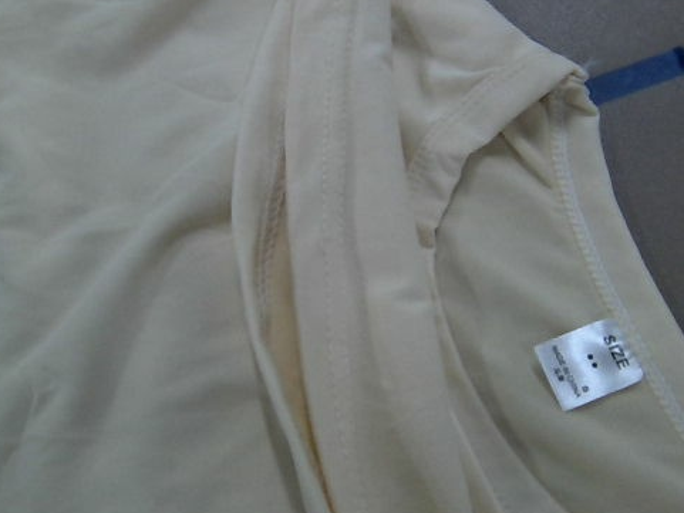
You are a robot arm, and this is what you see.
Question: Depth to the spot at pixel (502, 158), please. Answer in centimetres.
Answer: 22.3 cm.

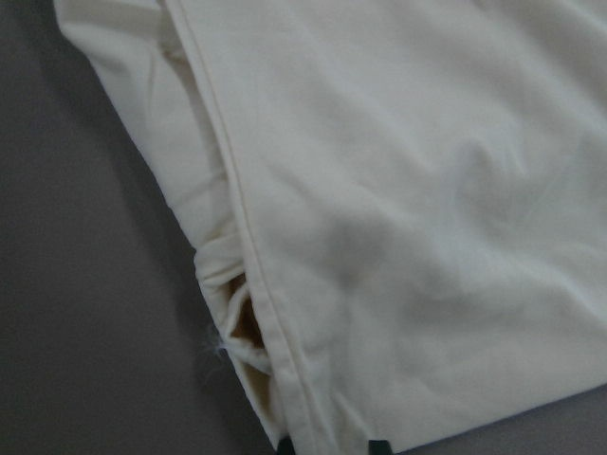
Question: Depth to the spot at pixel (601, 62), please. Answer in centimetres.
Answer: 19.4 cm.

